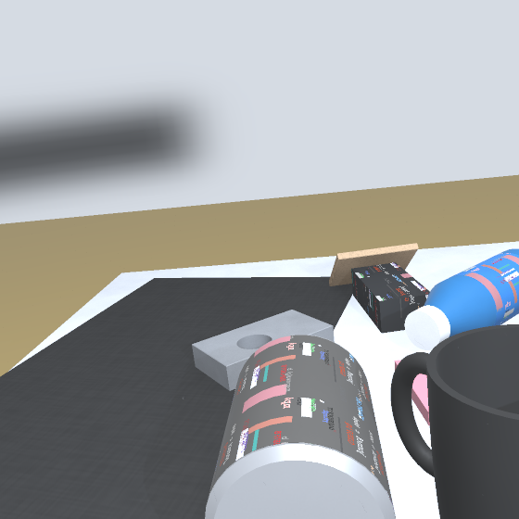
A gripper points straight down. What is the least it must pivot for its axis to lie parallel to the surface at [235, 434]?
49°.

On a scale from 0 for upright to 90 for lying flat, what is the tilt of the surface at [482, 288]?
49°.

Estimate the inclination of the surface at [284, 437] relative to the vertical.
86°.

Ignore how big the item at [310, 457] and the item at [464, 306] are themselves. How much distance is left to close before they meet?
11.0 centimetres.

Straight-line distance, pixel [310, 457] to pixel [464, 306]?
24.9 centimetres.

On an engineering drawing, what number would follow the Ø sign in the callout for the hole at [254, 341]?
2.8 centimetres.

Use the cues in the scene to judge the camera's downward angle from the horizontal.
15°.

